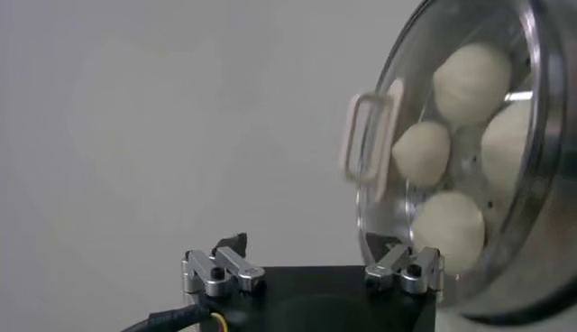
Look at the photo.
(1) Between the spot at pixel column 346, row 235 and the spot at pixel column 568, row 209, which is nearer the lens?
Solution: spot at pixel column 568, row 209
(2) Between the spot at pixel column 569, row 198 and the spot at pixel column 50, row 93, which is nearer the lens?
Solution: spot at pixel column 569, row 198
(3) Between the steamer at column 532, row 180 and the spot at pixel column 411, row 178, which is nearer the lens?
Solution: steamer at column 532, row 180
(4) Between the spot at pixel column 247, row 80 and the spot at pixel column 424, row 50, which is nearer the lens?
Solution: spot at pixel column 424, row 50
